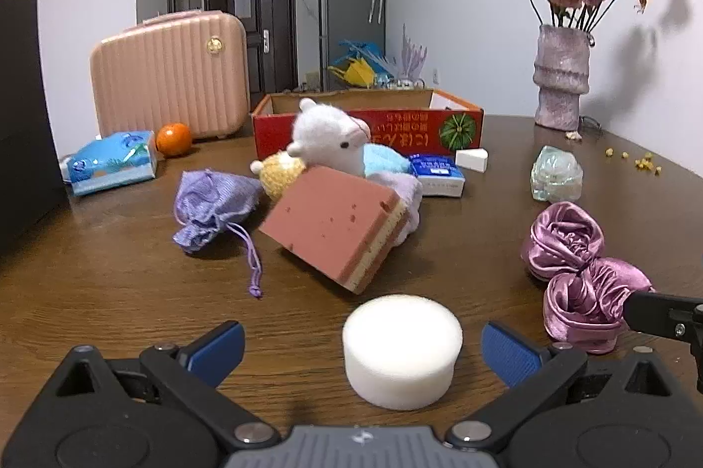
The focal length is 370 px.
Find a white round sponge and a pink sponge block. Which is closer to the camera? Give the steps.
White round sponge: at (402, 350), depth ≈ 16.6 cm
Pink sponge block: at (334, 231), depth ≈ 24.6 cm
Compare the depths: 16.6 < 24.6
Closer to the camera: white round sponge
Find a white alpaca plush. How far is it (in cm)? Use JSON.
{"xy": [329, 136], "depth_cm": 28.0}
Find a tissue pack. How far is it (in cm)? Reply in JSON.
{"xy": [112, 161], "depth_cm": 42.6}
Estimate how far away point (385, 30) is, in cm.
286.6
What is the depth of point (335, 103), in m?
0.680
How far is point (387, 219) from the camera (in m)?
0.242
